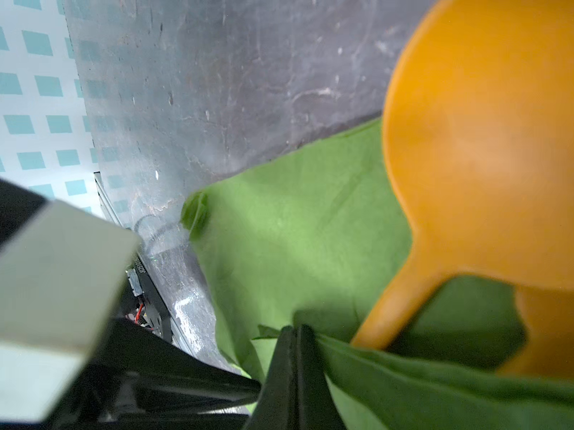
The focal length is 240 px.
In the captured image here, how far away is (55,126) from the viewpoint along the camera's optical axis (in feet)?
1.506

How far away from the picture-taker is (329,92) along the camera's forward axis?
0.212 ft

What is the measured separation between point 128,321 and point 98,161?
431mm

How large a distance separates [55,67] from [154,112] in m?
0.436

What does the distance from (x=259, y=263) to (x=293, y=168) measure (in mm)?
47

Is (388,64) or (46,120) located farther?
(46,120)

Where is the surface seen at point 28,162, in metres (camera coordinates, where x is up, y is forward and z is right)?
(0.091, 0.457, -0.472)

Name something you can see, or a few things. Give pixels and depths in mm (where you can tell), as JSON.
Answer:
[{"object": "napkin", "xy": [294, 223], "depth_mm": 83}, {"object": "orange spoon", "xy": [518, 149]}]

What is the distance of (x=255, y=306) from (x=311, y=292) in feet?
0.141

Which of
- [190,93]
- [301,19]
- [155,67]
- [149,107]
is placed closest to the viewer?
[301,19]

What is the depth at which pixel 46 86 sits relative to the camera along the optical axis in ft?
1.407

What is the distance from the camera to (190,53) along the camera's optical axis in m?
0.114

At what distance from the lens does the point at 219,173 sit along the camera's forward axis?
0.121 meters

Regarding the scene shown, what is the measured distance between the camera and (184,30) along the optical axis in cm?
11.4

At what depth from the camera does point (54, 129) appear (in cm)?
46.0

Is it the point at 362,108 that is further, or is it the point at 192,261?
the point at 192,261

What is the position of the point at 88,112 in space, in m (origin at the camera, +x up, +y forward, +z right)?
(0.158, 0.405, -0.327)

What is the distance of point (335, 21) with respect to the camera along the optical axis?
5.8cm
